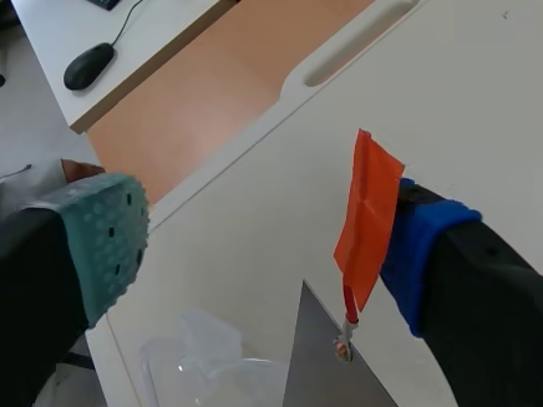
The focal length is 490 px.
Can you tell me which is farther away, the spot at (542, 224) or the spot at (523, 52)?
The spot at (523, 52).

what is distance of the spot at (30, 181) to the camera
[m]
1.113 m.

Which is closest to the camera between the spot at (325, 37) and the spot at (310, 105)?
The spot at (310, 105).

Quick one: depth of the spot at (321, 311) in m?
0.134 m.

depth of the spot at (71, 36)
[m]
0.958 m.

